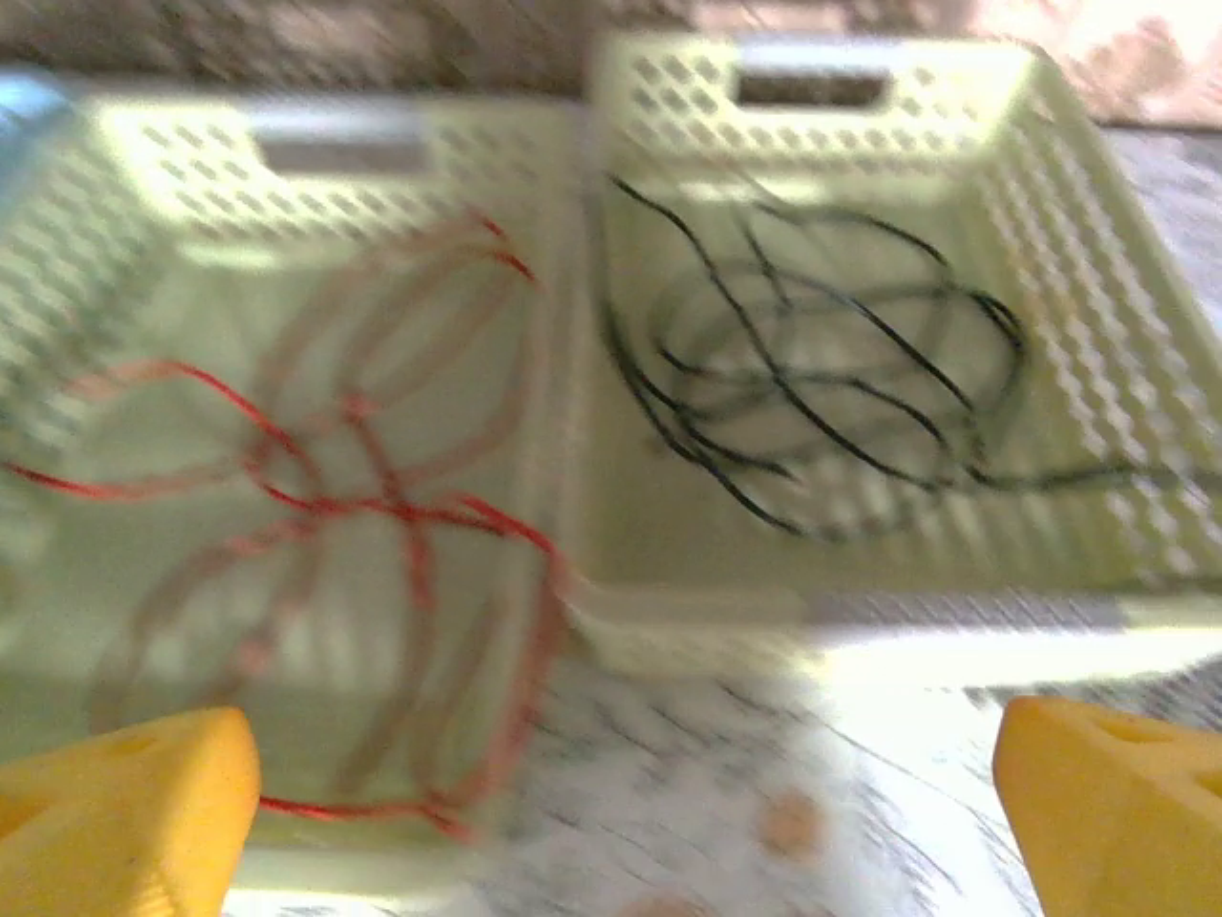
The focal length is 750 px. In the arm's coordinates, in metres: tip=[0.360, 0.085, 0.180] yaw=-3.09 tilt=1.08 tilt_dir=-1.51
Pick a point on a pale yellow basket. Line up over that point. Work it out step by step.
Pale yellow basket: pixel (115, 191)
Where the gripper would land: (632, 896)
Offset right in the image ≈ -0.221 m
Offset up in the image ≈ 0.262 m
Image right, in the arm's axes = (cos(yaw), sin(yaw)) = (cos(-3.09), sin(-3.09)) = (-0.999, -0.052)
Image up, in the arm's axes = (-sin(yaw), cos(yaw)) = (0.052, -0.999)
Move = offset right × image right + offset up × image up = -0.221 × (-0.999, -0.052) + 0.262 × (0.052, -0.999) = (0.234, -0.250) m
New position = tip + move = (0.360, 0.085) + (0.234, -0.250) = (0.594, -0.165) m
Distance to move = √(0.234² + (-0.250)²) = 0.342 m
Lined up before moving (within 0.02 m)? 0.342 ≥ 0.02, so no
